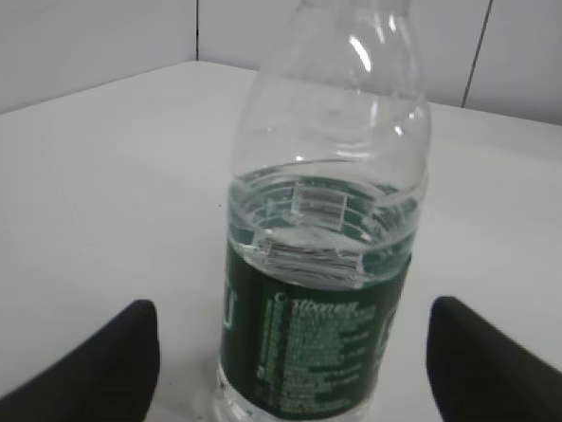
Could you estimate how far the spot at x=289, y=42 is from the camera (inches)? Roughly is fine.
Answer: Its depth is about 26 inches.
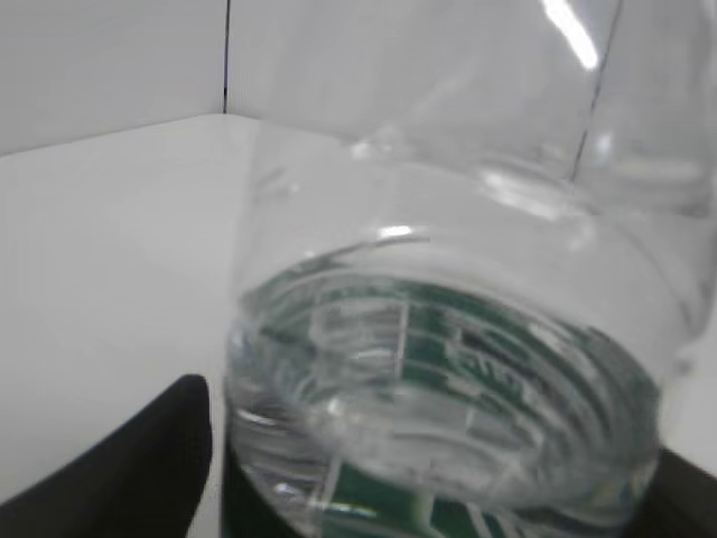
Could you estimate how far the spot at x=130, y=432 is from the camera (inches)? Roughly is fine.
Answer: Its depth is about 4 inches.
